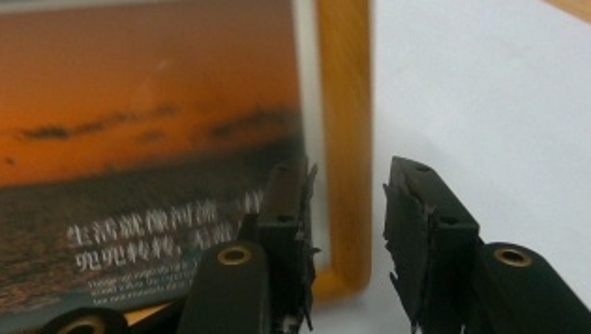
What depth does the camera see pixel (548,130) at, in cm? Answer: 20.6 centimeters from the camera.
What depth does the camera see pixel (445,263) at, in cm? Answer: 7.2 centimeters from the camera.
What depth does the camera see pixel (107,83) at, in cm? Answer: 9.7 centimeters from the camera.
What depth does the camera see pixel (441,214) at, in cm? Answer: 7.4 centimeters from the camera.
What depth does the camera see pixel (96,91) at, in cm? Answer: 9.7 centimeters from the camera.
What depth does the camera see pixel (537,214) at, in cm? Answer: 17.9 centimeters from the camera.
